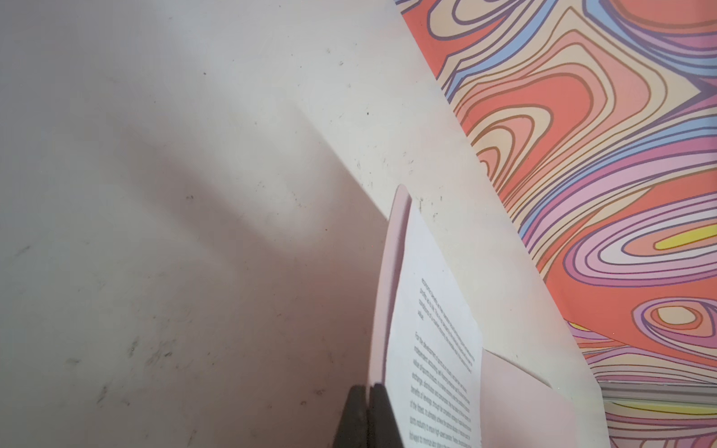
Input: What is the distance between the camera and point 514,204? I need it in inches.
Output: around 21 in
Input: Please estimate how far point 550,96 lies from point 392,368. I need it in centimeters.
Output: around 45 cm
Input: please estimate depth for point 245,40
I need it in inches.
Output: around 7 in
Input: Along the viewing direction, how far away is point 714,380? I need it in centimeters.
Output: around 65 cm
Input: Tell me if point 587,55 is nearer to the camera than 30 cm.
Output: no
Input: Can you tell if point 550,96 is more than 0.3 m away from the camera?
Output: yes
